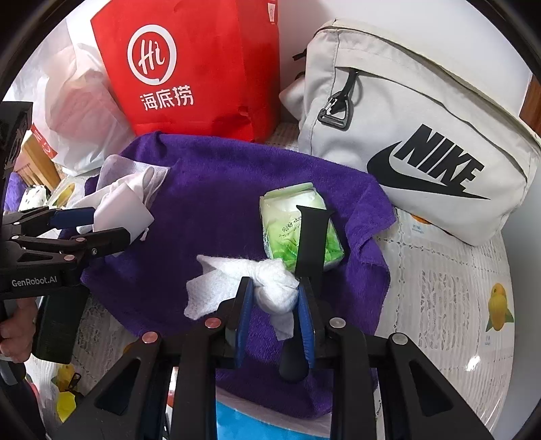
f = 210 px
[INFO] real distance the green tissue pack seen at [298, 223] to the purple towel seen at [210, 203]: 10.1 centimetres
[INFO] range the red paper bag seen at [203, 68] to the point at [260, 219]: 17.1 centimetres
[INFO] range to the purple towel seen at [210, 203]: 21.2 centimetres
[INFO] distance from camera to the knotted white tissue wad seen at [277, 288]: 11.3 centimetres
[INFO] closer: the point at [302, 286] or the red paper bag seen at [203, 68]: the point at [302, 286]
